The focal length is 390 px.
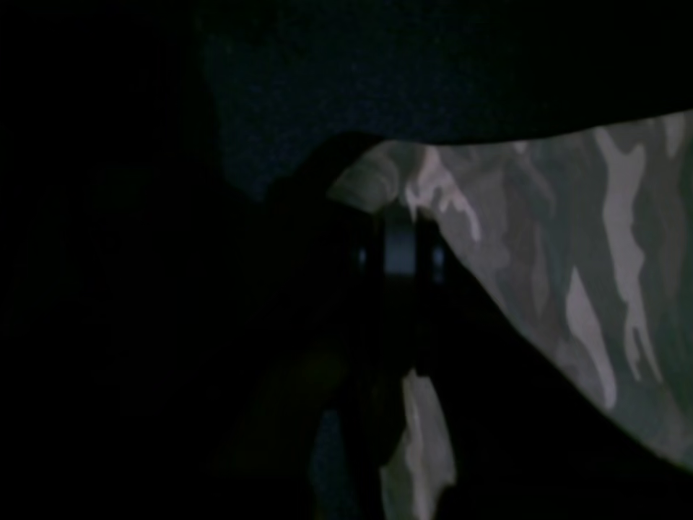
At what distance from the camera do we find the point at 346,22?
0.124 metres

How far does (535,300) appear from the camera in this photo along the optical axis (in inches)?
5.01

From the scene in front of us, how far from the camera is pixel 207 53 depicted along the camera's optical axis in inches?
4.78

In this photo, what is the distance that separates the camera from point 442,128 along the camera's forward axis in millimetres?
128

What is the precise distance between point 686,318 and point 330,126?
152mm

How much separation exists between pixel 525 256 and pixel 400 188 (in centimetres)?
4.8

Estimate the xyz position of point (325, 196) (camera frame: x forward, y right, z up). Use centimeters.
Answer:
(12.5, -0.6, 2.0)

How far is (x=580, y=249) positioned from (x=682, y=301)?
0.172ft

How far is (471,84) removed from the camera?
12.8cm

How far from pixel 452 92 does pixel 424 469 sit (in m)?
0.121

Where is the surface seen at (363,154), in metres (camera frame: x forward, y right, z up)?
(0.125, 0.006, 0.033)

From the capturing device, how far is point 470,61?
0.128 m

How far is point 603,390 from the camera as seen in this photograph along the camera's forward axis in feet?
0.435

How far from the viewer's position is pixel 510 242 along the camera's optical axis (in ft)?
0.413

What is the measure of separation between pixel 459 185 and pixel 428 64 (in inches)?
1.61

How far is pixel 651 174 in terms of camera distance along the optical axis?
0.441 feet

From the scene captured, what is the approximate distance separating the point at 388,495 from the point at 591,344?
0.087 metres

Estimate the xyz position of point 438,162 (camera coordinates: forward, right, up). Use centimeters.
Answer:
(12.7, 3.1, 3.2)
